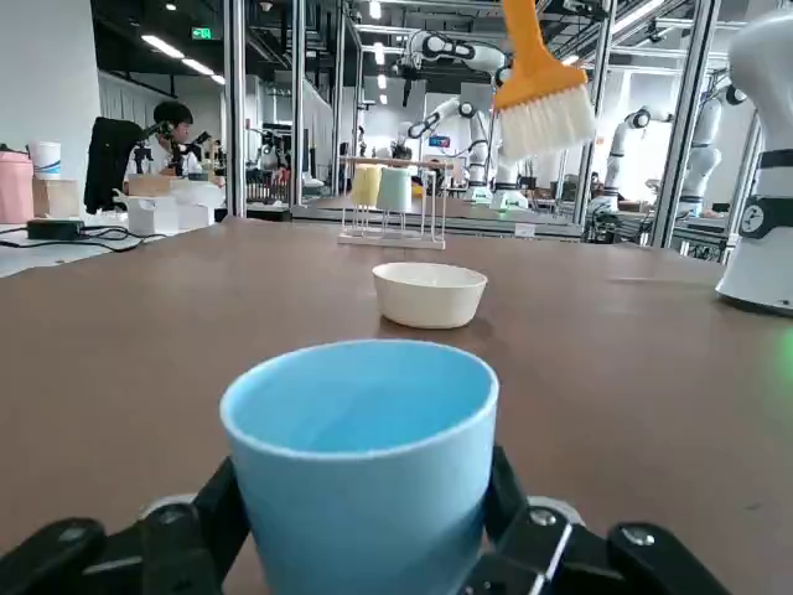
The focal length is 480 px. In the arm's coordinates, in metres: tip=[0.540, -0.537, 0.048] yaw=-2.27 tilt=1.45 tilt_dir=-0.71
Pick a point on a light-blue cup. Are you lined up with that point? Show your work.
Light-blue cup: pixel (362, 439)
Spot straight below the gripper: (367, 590)
Offset right in the picture ≈ -0.004 m
Offset up in the picture ≈ 0.007 m
Picture right, in the arm's axes = (cos(yaw), sin(yaw)) = (cos(-2.27), sin(-2.27)) = (-0.644, -0.765)
Picture up, in the arm's axes = (-sin(yaw), cos(yaw)) = (0.765, -0.644)
Move = offset right × picture right + offset up × picture up = -0.004 × (-0.644, -0.765) + 0.007 × (0.765, -0.644) = (0.008, -0.001) m
Target = tip + move = (0.540, -0.537) + (0.008, -0.001) = (0.548, -0.538) m
Length of the move = √(0.008² + (-0.001)²) = 0.008 m
Lined up (within 0.02 m)? 0.008 < 0.02, so yes
